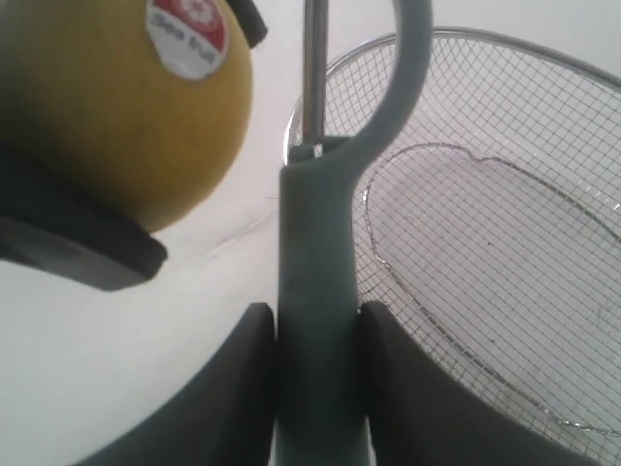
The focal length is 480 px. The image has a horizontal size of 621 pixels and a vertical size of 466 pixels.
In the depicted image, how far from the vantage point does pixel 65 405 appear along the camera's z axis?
0.267 meters

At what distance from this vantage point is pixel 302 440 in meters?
0.097

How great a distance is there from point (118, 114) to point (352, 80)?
0.264 m

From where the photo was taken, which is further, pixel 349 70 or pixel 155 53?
pixel 349 70

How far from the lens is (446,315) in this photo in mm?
286

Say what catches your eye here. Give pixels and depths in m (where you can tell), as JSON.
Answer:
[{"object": "silver wire basket", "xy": [505, 251]}, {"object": "peeler", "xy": [314, 243], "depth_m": 0.104}]

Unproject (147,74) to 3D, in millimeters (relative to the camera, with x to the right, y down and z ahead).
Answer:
(-30, -26, 89)

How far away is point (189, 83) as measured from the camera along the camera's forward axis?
94 millimetres

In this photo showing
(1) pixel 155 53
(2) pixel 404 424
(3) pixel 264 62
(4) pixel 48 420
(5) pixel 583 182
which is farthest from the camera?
(3) pixel 264 62

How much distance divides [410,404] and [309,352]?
3.0cm

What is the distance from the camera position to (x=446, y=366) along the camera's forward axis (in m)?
0.271

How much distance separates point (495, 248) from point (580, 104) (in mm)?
107

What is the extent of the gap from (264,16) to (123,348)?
296 millimetres

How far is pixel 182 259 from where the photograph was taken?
30.9 centimetres

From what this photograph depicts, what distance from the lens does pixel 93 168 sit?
0.282 ft

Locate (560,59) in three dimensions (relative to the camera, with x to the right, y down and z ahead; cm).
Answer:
(15.3, -9.3, 29.4)

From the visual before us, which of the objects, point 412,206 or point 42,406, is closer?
point 42,406

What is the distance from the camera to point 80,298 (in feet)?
0.972
